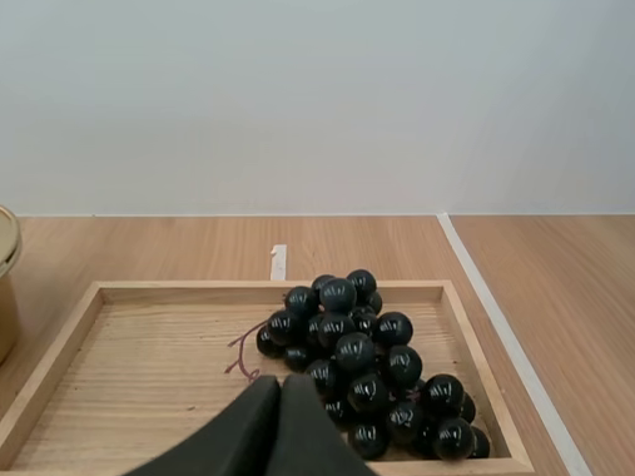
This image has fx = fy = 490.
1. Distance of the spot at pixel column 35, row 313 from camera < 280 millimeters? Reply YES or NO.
NO
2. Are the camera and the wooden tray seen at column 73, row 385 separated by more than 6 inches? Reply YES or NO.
YES
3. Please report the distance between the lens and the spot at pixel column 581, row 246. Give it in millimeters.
roughly 447 millimeters
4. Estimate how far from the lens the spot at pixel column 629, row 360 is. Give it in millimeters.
roughly 315 millimeters
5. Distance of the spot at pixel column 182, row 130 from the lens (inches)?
roughly 17.8 inches
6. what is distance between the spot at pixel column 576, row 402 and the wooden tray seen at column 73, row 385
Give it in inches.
roughly 11.9 inches
